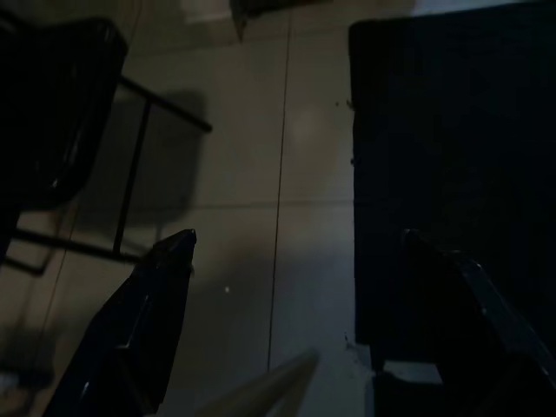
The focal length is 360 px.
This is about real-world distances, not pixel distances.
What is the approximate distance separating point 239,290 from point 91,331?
0.718 meters

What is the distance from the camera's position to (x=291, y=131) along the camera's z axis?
89.7 cm

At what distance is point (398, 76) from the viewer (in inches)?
35.74

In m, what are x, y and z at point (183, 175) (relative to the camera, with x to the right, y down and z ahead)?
(-0.246, -0.081, 0.897)

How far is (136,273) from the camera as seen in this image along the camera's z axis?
0.085 metres

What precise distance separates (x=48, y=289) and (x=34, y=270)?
0.244 feet

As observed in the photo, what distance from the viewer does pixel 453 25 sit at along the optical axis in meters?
0.953

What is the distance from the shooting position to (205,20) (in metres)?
1.004

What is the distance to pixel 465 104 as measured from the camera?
0.851 meters

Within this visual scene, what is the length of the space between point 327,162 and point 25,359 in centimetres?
83.9

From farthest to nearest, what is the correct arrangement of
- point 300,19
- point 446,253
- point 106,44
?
1. point 300,19
2. point 106,44
3. point 446,253

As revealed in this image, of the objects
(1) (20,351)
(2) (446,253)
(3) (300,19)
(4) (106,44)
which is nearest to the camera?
(2) (446,253)

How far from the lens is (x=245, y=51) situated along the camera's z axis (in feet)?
3.410

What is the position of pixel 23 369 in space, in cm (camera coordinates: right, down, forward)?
(-59.1, 37.3, 81.2)

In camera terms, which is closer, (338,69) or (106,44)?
(106,44)

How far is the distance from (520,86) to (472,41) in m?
0.177

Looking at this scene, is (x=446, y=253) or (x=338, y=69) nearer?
(x=446, y=253)

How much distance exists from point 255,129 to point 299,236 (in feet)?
1.016

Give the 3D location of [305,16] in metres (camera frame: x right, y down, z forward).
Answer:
(0.072, -0.569, 1.061)

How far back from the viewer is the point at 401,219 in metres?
0.761

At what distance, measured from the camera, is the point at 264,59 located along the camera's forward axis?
101.3cm

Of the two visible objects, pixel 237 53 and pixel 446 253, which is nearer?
pixel 446 253

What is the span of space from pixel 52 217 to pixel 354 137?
821 mm
